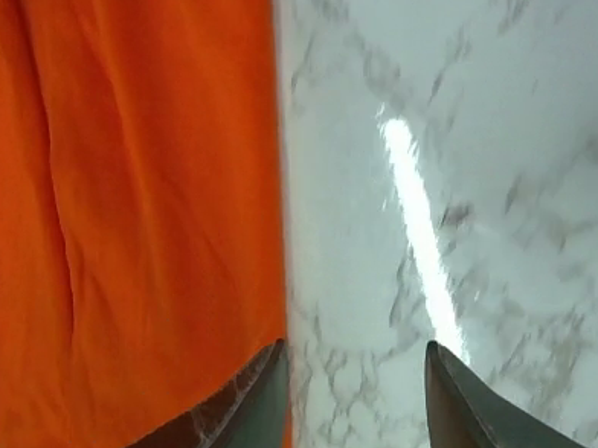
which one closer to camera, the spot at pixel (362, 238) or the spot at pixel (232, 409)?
the spot at pixel (232, 409)
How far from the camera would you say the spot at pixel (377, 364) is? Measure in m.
0.239 meters
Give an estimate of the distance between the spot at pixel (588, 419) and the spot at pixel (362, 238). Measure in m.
0.107 meters
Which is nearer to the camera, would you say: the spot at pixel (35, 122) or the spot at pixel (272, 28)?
the spot at pixel (272, 28)
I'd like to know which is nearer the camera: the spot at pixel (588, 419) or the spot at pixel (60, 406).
the spot at pixel (588, 419)
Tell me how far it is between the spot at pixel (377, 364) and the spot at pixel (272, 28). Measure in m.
0.135 meters
